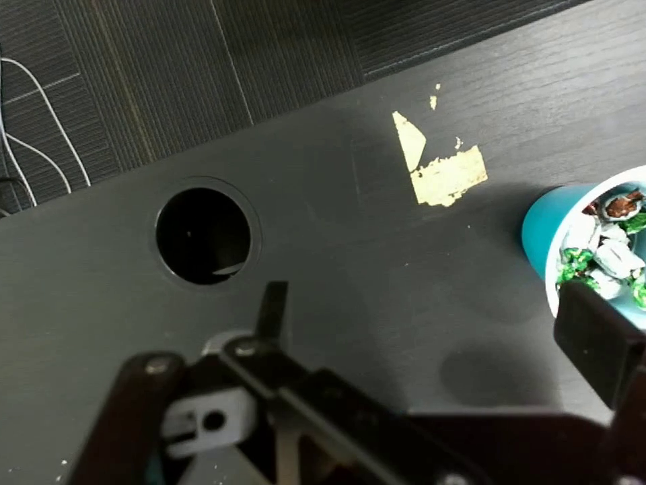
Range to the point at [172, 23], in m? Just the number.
1.042

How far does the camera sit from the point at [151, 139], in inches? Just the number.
43.0

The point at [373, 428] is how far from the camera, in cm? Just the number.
8.3

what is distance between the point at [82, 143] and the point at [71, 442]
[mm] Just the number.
854

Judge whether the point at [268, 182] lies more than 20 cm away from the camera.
yes

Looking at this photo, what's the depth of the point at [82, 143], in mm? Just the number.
1111

